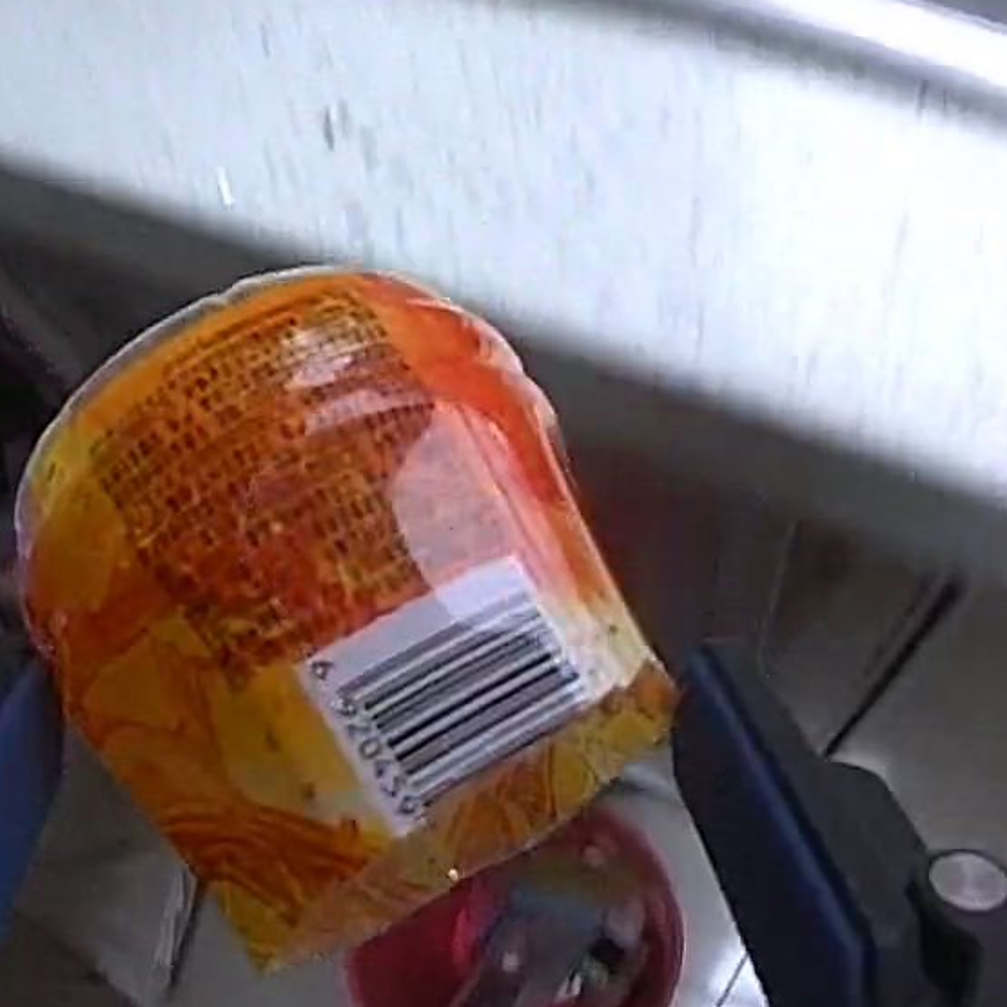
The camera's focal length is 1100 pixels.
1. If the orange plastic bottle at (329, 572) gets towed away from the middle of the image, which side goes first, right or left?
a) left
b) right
a) left
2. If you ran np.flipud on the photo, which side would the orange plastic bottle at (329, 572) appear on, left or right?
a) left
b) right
a) left
